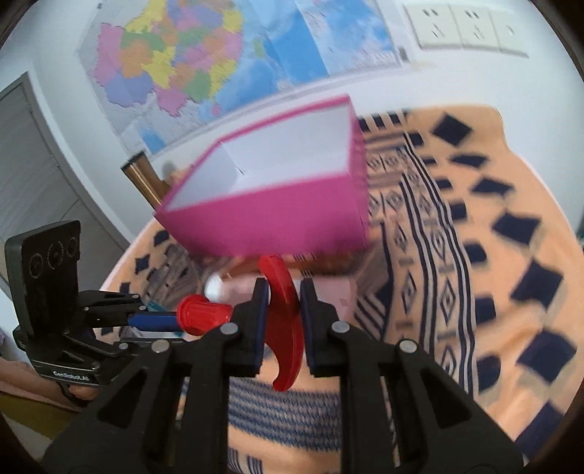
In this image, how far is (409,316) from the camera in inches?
6.38

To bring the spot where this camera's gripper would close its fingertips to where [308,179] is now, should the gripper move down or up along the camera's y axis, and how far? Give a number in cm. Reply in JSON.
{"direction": "up", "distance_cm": 7.8}

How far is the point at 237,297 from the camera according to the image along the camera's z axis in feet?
0.75

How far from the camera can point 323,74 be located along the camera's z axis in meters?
0.33

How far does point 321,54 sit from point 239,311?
0.41 metres

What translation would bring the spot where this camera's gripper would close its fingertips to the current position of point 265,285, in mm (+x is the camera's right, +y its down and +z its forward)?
(-10, -8, -18)

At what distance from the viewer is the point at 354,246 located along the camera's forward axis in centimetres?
23.4

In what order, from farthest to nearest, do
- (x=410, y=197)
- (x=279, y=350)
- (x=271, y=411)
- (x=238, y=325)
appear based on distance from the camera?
(x=410, y=197) → (x=271, y=411) → (x=279, y=350) → (x=238, y=325)

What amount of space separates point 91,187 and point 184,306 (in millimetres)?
1519

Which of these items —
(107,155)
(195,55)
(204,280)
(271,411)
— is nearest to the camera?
(271,411)

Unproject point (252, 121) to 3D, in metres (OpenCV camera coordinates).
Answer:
(-0.070, -0.239, 0.458)

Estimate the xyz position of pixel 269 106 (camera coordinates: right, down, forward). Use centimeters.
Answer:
(-2.8, -25.5, 41.7)

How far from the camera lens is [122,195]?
0.98 meters

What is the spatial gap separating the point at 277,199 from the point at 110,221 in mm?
1526

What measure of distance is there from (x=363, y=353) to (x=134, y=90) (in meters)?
0.77

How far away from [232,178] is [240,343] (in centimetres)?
44.8

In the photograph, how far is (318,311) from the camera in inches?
3.62

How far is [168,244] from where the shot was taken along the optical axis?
1.452 feet

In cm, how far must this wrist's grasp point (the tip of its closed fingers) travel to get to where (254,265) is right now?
13.1

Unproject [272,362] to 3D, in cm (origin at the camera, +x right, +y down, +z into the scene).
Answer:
(-1.1, 12.6, 18.6)

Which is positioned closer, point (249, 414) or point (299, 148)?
point (249, 414)

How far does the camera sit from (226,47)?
0.34 m

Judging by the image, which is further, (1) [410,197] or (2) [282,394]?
(1) [410,197]

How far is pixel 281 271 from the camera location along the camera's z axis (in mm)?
119

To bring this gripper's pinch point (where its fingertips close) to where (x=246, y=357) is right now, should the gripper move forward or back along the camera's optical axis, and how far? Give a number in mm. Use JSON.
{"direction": "back", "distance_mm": 61}

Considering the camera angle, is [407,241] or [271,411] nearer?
[271,411]

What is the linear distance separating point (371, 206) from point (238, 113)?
1.180 ft
